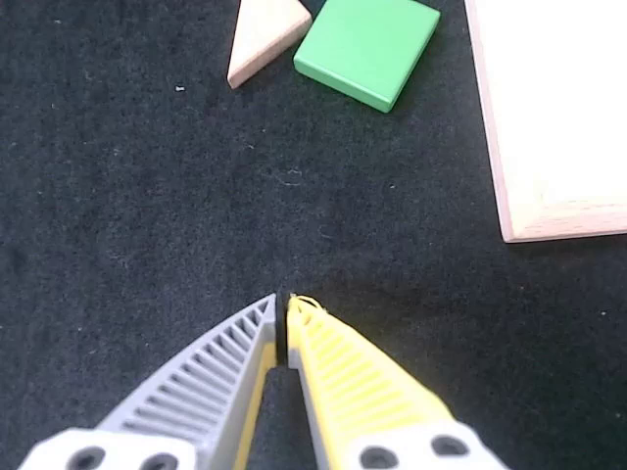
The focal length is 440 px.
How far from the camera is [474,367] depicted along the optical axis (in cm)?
13.4

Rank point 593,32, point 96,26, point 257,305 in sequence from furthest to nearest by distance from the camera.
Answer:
point 96,26, point 593,32, point 257,305

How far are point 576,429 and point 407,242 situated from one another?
72mm

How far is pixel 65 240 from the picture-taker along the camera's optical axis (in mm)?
151

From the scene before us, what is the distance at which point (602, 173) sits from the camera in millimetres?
135

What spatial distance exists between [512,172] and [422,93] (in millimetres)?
38

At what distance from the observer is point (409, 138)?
14.4cm

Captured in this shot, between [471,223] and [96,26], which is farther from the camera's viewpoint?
[96,26]

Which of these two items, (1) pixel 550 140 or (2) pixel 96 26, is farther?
(2) pixel 96 26

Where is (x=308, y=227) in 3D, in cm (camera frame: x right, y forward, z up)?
(0.2, 14.4, 0.1)

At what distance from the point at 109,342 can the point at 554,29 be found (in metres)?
0.172

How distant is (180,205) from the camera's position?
148 millimetres

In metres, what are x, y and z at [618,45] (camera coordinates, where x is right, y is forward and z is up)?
(0.098, 0.138, 0.057)

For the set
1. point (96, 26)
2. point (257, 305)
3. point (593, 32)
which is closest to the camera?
point (257, 305)

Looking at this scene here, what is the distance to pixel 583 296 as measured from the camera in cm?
13.4

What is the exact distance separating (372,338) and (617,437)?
0.075 meters

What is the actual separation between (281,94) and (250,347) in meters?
0.087

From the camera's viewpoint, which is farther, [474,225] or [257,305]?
[474,225]

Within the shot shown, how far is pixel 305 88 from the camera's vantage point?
14.9cm

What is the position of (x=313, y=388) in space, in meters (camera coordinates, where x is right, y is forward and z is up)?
(0.002, 0.093, -0.033)

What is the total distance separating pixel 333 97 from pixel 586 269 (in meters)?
0.095

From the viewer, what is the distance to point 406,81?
0.141 metres

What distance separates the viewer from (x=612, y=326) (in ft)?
0.433
